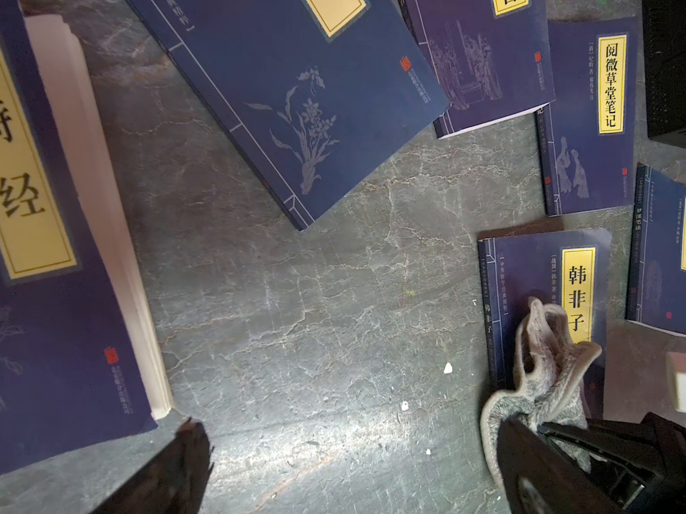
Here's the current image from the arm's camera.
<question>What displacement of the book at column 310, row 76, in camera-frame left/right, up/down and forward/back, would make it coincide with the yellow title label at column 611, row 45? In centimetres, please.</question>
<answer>Right 30.3 cm, up 10.6 cm, forward 12.7 cm.</answer>
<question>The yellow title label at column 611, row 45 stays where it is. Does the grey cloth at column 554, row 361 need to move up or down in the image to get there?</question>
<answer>Up.</answer>
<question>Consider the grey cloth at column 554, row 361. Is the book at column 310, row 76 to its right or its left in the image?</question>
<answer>Left.</answer>
